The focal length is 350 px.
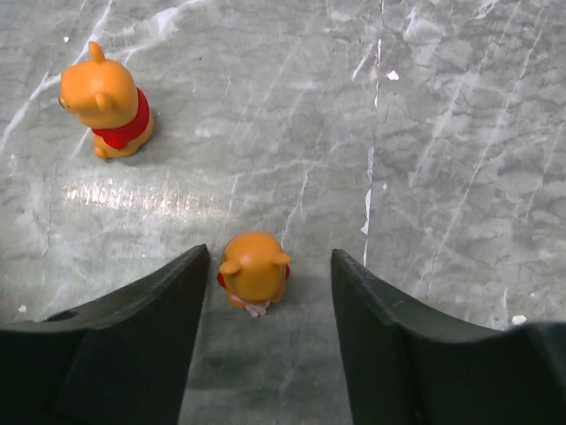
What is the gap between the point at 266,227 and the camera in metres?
0.165

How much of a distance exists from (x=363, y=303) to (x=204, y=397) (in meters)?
0.102

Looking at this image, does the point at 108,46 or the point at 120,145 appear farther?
the point at 108,46

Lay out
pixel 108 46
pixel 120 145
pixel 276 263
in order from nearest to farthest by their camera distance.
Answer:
pixel 276 263
pixel 120 145
pixel 108 46

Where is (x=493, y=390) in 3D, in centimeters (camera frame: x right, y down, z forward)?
(2.5, 2.0, 4.0)

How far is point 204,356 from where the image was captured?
153mm

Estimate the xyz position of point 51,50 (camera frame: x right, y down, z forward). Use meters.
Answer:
(-0.110, -0.078, 0.163)

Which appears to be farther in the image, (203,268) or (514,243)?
(514,243)

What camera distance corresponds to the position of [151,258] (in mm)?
156

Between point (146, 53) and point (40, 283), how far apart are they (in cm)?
11.7

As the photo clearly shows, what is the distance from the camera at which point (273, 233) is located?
6.49 inches

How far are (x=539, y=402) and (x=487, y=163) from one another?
0.181 meters

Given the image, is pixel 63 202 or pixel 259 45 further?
pixel 259 45

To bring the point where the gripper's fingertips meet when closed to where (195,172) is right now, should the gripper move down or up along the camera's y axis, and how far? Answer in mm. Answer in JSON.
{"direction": "up", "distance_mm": 38}

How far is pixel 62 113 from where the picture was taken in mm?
160

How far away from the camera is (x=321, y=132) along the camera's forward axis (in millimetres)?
175

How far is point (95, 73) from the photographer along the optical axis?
11.7 cm

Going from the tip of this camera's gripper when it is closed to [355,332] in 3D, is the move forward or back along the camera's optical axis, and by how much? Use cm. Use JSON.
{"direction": "back", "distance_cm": 5.3}

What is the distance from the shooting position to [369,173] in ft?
0.575

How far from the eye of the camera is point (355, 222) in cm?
17.1

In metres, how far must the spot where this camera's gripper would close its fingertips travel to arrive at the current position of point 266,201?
0.030

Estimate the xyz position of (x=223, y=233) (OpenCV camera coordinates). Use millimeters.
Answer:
(-27, 9, 162)

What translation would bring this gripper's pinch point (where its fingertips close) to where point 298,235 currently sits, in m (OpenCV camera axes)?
(0.014, -0.008, 0.017)

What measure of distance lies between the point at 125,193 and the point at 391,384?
0.453 feet

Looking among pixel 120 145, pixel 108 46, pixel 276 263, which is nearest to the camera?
pixel 276 263

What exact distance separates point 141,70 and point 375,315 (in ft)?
0.515

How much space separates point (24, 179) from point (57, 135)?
24 mm
